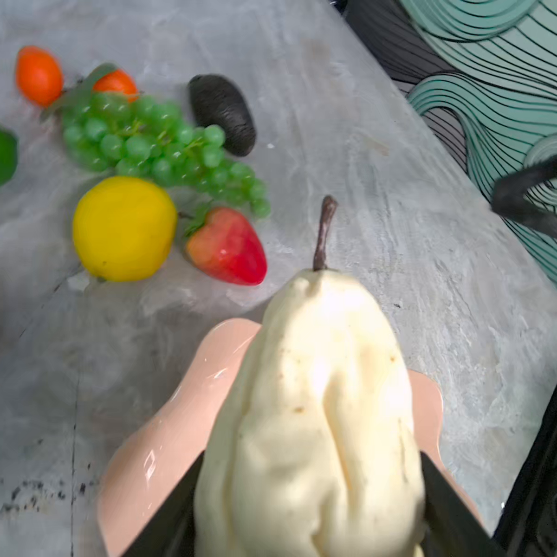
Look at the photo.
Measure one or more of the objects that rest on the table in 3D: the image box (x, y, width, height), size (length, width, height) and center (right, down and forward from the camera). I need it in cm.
- yellow round fruit: [72, 177, 105, 105]; [6.9, 6.2, 5.7]; [-11.7, -2.6, 26.0] cm
- red fruit: [185, 207, 82, 78]; [6.8, 4.8, 4.9]; [-4.4, -1.7, 28.5] cm

